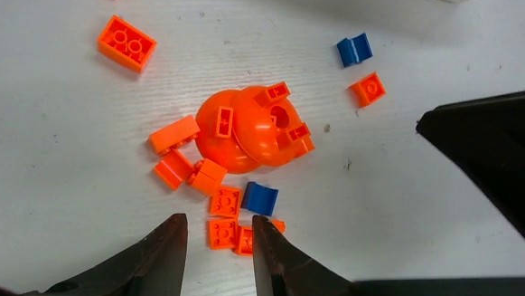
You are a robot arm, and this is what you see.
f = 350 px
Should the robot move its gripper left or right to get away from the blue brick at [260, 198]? Left.
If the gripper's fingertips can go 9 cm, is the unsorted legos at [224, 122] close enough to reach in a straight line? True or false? True.
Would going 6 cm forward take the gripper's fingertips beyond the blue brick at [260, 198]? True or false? True.
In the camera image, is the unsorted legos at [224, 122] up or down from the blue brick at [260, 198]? Up.
